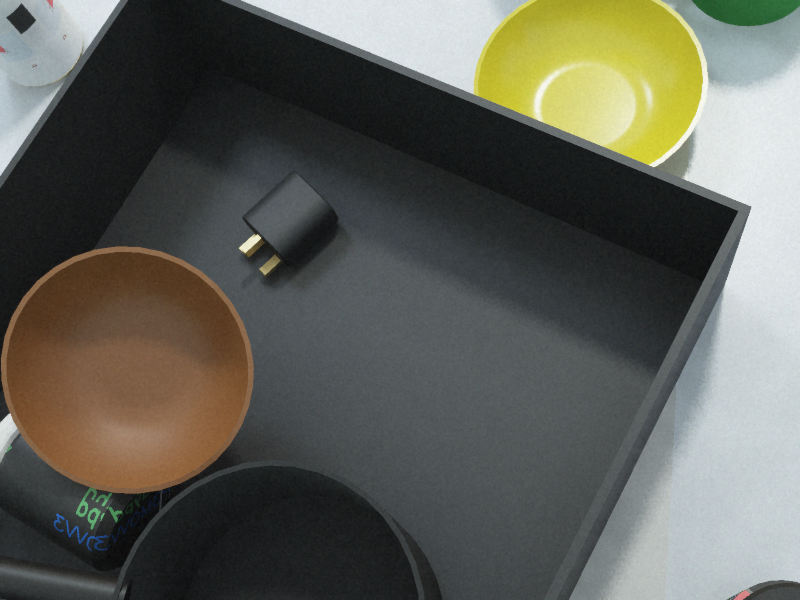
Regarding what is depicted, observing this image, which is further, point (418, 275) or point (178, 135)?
point (178, 135)

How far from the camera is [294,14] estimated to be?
78.1 centimetres

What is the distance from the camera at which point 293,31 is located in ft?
2.082

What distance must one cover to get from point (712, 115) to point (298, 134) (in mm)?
282

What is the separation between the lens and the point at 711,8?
2.340ft

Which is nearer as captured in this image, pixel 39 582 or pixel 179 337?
pixel 39 582

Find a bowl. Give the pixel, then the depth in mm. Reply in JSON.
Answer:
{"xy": [127, 370], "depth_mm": 630}

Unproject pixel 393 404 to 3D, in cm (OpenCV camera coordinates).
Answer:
(-0.4, 6.6, 66.8)

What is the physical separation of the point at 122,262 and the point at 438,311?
0.203m

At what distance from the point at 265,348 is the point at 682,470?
27.4 cm

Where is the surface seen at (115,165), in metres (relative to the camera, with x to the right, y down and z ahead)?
(-0.195, -0.092, 0.723)

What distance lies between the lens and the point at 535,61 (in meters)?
0.720

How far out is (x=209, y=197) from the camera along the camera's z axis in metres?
0.739

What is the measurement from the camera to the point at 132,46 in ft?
2.245

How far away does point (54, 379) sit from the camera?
24.34 inches

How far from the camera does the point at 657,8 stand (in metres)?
0.689

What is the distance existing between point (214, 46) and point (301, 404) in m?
0.256

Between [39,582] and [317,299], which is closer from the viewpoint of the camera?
[39,582]
